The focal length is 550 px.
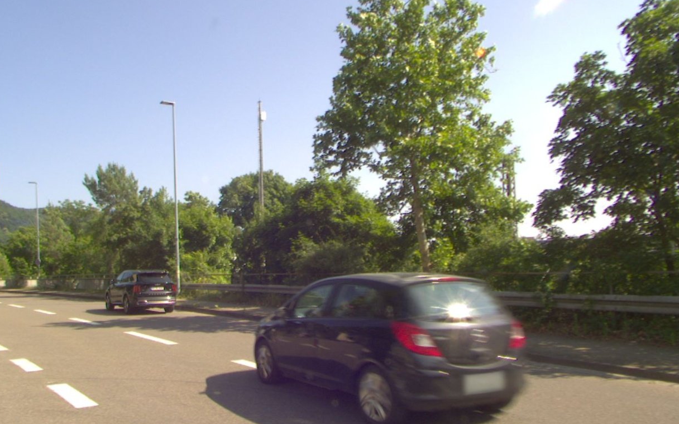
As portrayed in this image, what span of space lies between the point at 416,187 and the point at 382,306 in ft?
39.2

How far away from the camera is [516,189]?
25443mm

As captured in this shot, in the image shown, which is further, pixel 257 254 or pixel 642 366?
pixel 257 254

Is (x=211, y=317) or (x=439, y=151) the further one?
(x=211, y=317)

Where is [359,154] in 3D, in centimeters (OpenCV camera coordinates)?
(60, -178, 1849)

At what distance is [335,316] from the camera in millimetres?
6560

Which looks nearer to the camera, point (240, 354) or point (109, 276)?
point (240, 354)

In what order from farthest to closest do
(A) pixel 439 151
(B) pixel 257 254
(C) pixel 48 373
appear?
(B) pixel 257 254
(A) pixel 439 151
(C) pixel 48 373

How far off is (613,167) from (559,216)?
1.95m

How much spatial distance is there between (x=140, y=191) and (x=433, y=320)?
3376cm

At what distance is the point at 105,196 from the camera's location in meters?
40.7

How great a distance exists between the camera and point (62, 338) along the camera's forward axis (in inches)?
479

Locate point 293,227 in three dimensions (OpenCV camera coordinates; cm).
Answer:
(-187, 59, 2185)

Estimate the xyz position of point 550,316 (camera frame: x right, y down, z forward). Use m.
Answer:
(4.46, 2.17, 12.32)

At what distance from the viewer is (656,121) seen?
35.5 feet

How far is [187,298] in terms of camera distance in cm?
2649

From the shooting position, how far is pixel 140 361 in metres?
8.99

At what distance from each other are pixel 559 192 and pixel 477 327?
30.5ft

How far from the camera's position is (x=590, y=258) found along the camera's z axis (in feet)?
39.7

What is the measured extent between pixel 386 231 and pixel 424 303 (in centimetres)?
1766

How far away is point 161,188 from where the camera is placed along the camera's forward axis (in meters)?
33.6

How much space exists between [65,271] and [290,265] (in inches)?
1421

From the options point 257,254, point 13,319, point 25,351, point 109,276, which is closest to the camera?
point 25,351
